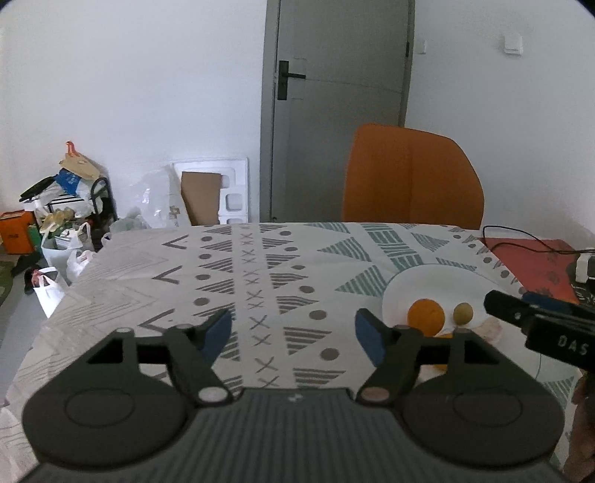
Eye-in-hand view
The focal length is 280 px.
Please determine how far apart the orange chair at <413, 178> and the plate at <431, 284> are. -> 52.0 cm
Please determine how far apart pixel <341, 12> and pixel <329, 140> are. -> 82.0 cm
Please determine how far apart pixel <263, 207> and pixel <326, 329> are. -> 150.5 cm
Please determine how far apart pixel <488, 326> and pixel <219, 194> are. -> 157.2 cm
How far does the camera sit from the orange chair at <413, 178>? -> 73.7 cm
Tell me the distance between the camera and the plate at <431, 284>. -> 31.5 cm
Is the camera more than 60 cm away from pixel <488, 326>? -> no
